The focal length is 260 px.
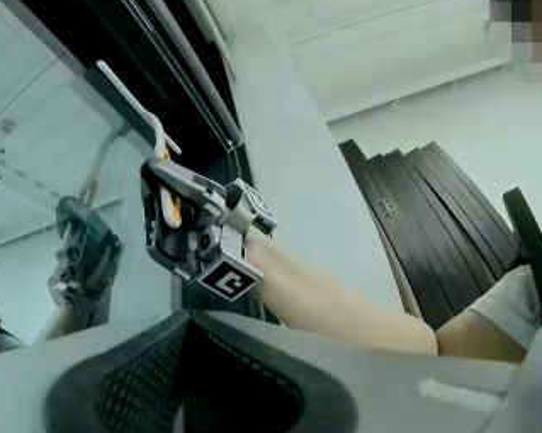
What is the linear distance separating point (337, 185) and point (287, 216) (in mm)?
140

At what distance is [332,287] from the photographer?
0.946 ft

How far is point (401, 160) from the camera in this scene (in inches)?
31.86

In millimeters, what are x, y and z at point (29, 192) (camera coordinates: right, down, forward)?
(-2466, -196, 1880)

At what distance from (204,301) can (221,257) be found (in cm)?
31.6

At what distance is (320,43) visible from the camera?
1501mm

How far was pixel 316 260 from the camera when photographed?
564mm

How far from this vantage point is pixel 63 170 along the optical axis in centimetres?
184.9

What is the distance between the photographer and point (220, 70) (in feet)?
3.016

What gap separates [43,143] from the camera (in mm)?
1504

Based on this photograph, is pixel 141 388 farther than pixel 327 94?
No

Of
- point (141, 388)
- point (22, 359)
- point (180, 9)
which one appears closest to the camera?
point (22, 359)

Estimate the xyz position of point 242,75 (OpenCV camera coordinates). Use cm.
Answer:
(-8.5, -52.8, 88.2)

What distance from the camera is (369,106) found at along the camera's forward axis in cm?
191.8

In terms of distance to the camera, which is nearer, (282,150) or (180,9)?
(282,150)

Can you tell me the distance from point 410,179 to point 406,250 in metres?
0.264

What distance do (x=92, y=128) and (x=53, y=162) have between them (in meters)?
0.643
